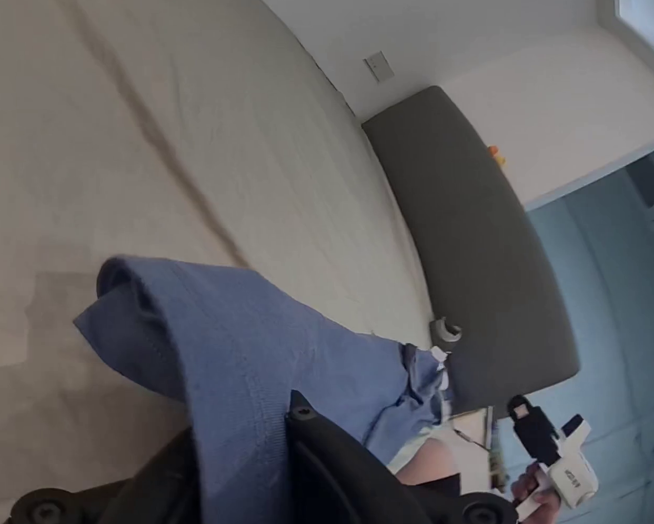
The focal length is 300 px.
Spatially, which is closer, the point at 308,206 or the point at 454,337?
the point at 308,206

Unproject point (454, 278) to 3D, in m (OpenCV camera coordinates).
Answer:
(0.493, 0.061, 1.102)

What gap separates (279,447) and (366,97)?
1670 mm

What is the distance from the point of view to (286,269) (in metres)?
0.30

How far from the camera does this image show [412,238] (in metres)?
1.25

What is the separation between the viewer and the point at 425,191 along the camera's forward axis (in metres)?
1.26

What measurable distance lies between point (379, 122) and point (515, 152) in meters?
0.72

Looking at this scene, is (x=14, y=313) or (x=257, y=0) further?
(x=257, y=0)

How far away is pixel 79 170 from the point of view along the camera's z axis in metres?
0.13

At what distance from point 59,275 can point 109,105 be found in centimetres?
14.1

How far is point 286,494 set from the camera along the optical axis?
0.236 ft

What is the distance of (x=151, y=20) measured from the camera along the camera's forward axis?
23.9cm

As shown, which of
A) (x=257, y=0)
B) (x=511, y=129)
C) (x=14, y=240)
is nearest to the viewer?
(x=14, y=240)

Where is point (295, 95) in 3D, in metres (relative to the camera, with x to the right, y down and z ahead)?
(-0.057, -0.377, 0.612)

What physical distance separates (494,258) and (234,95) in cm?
104.3

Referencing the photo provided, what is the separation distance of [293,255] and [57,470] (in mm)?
285

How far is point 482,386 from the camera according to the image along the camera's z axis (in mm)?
928

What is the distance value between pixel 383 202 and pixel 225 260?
0.84 m

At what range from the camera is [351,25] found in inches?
42.25

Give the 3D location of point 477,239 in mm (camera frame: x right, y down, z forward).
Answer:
(591, -84, 1092)

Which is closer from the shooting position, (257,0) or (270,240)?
(270,240)

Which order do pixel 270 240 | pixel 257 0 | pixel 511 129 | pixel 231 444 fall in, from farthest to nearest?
pixel 511 129 > pixel 257 0 > pixel 270 240 > pixel 231 444

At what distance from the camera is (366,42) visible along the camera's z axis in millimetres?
1163
